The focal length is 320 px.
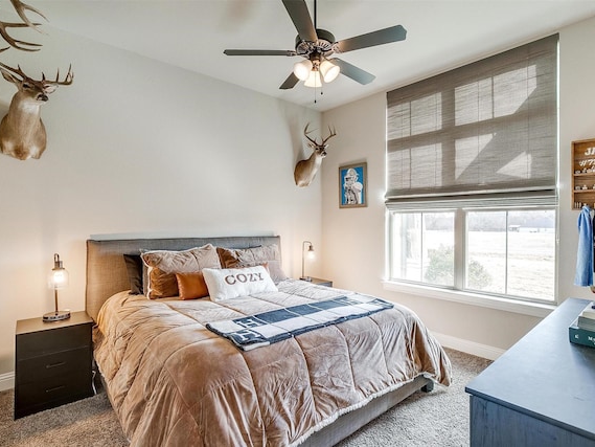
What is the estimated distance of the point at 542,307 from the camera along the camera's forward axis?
9.12 feet

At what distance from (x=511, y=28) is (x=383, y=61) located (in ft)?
3.66

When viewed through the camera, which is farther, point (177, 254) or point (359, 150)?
point (359, 150)

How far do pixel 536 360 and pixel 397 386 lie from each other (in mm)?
1160

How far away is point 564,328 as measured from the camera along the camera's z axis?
1519mm

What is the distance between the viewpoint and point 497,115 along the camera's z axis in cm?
304

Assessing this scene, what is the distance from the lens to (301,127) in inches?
181

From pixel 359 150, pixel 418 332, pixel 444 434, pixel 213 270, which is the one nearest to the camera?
pixel 444 434

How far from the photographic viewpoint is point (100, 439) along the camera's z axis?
206 cm

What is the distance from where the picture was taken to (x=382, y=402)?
213 centimetres

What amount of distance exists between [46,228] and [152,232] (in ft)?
2.76

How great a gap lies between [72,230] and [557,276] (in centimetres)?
428

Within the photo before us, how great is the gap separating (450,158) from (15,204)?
4002mm

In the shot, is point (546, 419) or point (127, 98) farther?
point (127, 98)

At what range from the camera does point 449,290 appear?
11.3ft

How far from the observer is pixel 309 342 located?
186 cm

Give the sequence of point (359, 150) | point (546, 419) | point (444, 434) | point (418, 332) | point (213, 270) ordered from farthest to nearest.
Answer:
point (359, 150) > point (213, 270) > point (418, 332) > point (444, 434) > point (546, 419)

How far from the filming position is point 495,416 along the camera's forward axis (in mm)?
937

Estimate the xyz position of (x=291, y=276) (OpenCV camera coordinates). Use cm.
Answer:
(-8, 74, 450)

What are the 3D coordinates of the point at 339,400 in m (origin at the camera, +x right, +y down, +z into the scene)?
(0.24, 1.01, 1.85)

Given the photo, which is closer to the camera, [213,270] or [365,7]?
[365,7]

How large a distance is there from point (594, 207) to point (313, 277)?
3180 mm

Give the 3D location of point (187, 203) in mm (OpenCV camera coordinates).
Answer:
(-1202, -219, 3628)
